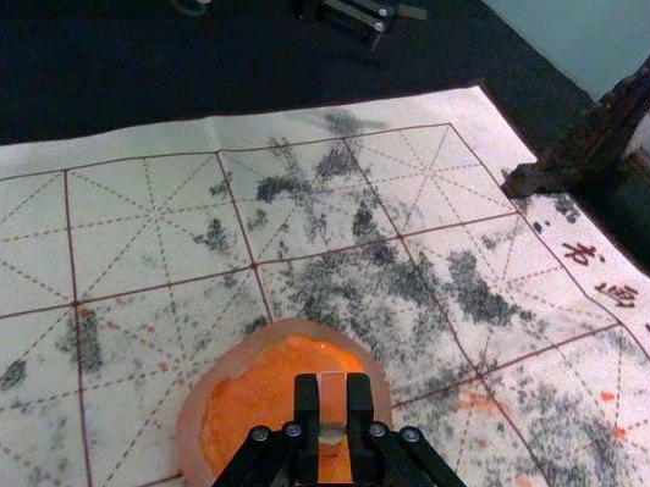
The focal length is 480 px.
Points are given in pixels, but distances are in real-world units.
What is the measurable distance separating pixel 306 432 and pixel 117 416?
12.9 centimetres

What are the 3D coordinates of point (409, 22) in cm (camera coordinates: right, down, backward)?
(4.9, -12.7, -27.5)

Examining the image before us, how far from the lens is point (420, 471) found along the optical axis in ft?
0.405

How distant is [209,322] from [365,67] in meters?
0.286

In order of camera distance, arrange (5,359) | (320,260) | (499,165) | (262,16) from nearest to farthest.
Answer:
(5,359) < (320,260) < (499,165) < (262,16)

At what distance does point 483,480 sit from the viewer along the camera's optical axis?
0.750 ft

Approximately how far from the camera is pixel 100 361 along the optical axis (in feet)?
0.772

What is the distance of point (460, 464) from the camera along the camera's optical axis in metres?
0.233

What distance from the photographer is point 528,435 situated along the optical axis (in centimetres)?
24.4

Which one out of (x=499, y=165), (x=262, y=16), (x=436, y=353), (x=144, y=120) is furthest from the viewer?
(x=262, y=16)

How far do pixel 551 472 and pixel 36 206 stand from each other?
317 millimetres

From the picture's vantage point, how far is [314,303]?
27.7 centimetres

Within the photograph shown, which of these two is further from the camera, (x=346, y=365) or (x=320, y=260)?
(x=320, y=260)

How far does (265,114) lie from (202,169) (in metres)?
0.079

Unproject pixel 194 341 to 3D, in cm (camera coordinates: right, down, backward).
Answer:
(-6.8, 5.1, -25.1)

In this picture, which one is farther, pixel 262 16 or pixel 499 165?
pixel 262 16

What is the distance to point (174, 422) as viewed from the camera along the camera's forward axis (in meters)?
0.225

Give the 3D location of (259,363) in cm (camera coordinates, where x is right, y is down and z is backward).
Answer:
(-3.2, 5.8, -23.5)

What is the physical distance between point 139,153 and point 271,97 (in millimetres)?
119

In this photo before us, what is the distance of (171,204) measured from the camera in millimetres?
302

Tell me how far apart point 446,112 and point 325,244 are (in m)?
0.186

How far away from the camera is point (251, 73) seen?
15.74 inches

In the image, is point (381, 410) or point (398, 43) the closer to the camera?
point (381, 410)
